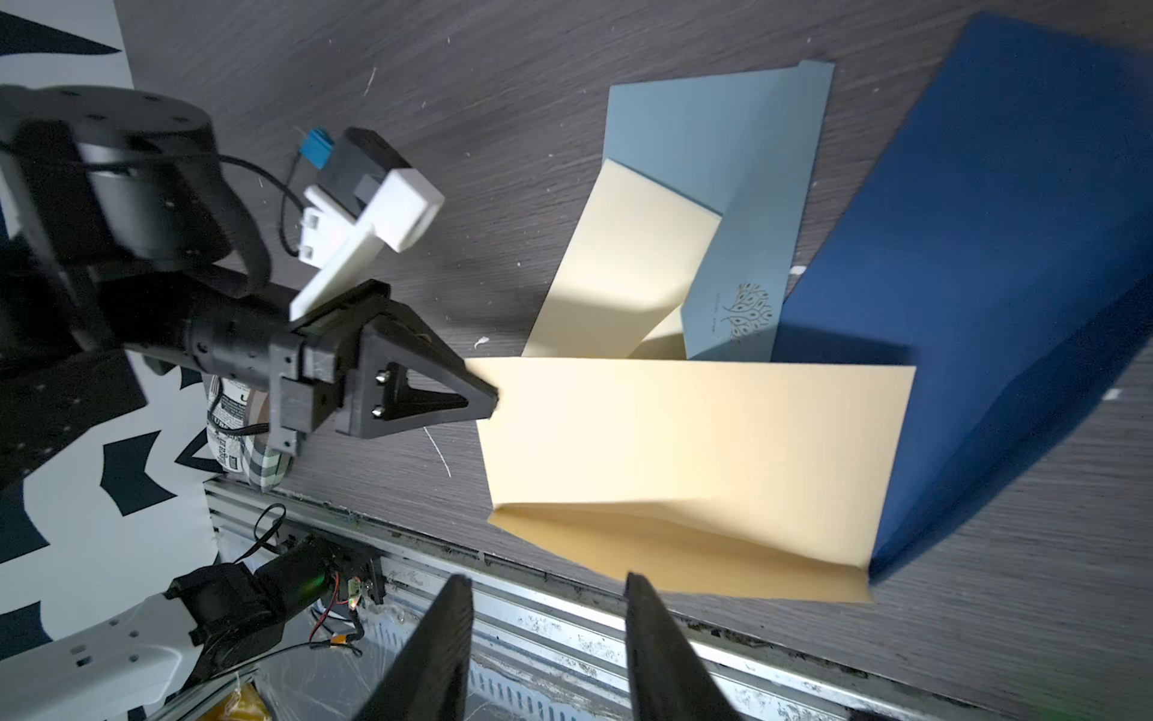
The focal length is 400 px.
Input: If the arm adds an item to the left end of the row formed by the grey-blue card at pixel column 718, row 136 and the dark blue envelope, which one does it go next to, the dark blue envelope or the grey-blue card at pixel column 718, row 136?
Output: the grey-blue card
Input: If this photo were flipped top-to-bottom, which side of the grey-blue card at pixel column 718, row 136 would the dark blue envelope be on: right or left?
Output: right
Input: A horizontal line sweeps down the photo from the top edge. Which of the grey-blue card at pixel column 718, row 136 or the dark blue envelope does it touch first?
Output: the grey-blue card
Input: If a loop walks image rows from top to bottom, which of the dark blue envelope or the grey-blue card at pixel column 718, row 136 does it hit first?
Output: the grey-blue card
